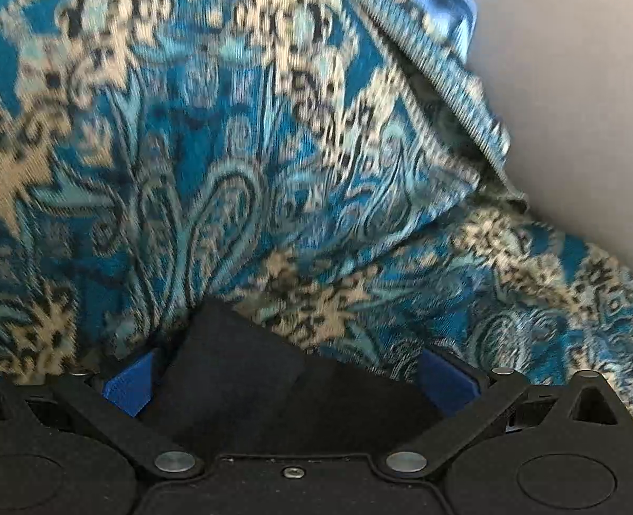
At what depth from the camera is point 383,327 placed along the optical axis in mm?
169

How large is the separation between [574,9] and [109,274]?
0.277 m

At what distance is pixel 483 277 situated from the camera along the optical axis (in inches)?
7.29

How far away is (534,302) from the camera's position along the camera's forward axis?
0.178 metres

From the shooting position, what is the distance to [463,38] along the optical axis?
20.2 cm

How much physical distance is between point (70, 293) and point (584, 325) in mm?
229

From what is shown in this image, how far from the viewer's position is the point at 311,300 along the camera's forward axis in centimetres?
17.4

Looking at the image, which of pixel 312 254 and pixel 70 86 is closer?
pixel 70 86

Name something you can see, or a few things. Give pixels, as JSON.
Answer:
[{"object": "black pants", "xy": [241, 373]}]

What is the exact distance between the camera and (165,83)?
122 millimetres

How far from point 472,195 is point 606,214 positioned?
9.1cm

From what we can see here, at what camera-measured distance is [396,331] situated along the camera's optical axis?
0.167 m

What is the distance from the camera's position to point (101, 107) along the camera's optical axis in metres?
0.110

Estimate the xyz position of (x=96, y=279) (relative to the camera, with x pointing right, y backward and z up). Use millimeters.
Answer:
(-71, -114, -8)

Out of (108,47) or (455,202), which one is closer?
(108,47)

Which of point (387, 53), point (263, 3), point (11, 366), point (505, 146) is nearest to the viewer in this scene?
point (11, 366)

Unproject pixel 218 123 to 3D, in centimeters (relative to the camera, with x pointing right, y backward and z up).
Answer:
(-3.5, -13.3, 4.8)

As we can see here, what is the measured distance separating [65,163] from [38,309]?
0.048 metres
